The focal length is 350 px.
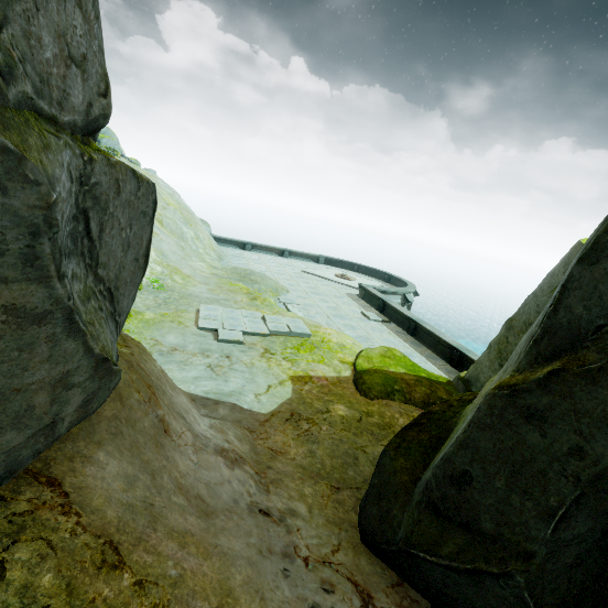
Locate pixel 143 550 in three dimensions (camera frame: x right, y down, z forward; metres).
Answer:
(-1.34, 2.07, 2.90)

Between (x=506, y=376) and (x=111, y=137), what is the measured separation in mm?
36486

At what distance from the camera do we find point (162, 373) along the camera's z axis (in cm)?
526

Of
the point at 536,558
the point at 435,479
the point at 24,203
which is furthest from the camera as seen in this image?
the point at 435,479

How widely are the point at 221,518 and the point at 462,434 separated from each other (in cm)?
302

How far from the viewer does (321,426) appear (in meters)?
7.77

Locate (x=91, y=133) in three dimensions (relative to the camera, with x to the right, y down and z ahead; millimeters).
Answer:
(-1668, -1334, 2915)

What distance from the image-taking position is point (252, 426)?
728 cm

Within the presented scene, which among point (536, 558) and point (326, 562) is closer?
point (536, 558)

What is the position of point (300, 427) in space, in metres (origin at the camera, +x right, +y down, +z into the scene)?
(-0.08, 2.72, 7.58)

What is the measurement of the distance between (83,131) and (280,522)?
16.0ft

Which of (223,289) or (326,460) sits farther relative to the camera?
(223,289)

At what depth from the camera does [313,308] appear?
19378mm

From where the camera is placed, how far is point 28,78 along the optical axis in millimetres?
1801

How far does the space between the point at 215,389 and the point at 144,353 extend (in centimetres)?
358

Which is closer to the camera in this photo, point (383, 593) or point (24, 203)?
point (24, 203)

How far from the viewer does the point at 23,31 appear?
70.7 inches

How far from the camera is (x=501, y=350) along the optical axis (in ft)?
32.5

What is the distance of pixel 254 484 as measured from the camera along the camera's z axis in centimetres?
523

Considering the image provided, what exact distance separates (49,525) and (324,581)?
312 cm

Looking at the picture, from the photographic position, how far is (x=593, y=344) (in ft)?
11.2

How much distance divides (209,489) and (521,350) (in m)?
4.32

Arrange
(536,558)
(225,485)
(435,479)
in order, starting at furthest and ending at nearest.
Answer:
(225,485), (435,479), (536,558)
